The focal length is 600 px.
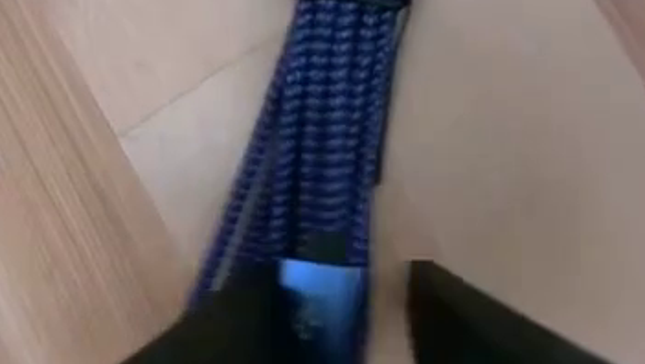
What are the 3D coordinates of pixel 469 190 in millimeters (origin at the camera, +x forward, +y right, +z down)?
(96, 23, 1)

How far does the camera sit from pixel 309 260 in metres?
0.09

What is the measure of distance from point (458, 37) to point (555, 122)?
2.0cm

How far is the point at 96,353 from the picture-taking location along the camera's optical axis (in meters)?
0.11

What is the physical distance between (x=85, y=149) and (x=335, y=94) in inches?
1.87

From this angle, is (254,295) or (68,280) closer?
(254,295)

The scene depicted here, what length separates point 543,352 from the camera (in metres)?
0.07

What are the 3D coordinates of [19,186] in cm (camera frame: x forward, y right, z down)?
(10.9, -5.7, 0.1)

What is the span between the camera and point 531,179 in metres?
0.09

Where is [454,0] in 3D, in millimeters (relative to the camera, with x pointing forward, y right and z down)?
(93, 20, -28)

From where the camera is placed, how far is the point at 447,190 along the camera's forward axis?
0.10 meters

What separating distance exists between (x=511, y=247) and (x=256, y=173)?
0.04 metres

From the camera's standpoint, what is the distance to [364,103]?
0.306ft

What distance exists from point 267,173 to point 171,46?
0.03 metres

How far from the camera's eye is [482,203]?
96mm

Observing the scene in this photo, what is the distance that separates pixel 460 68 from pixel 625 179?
1.17 inches

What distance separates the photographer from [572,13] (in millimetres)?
91

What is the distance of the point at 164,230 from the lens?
0.344ft
